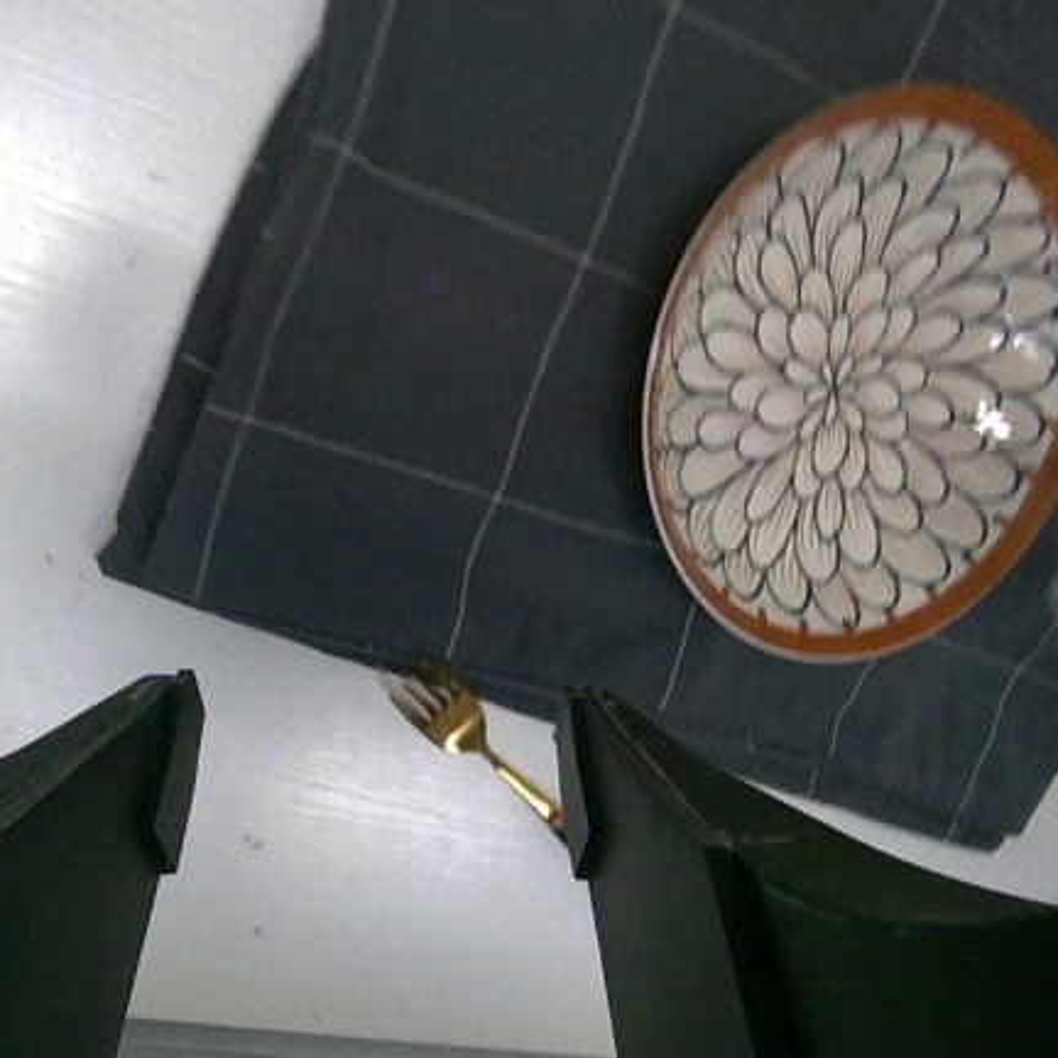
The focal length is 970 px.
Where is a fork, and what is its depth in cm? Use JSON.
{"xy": [429, 699], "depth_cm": 37.0}
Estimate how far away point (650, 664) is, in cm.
38.7
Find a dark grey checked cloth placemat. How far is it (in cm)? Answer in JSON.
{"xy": [388, 476], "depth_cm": 33.5}
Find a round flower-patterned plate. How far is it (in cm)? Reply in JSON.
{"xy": [877, 353], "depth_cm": 37.9}
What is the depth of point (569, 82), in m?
0.316
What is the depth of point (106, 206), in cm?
28.8
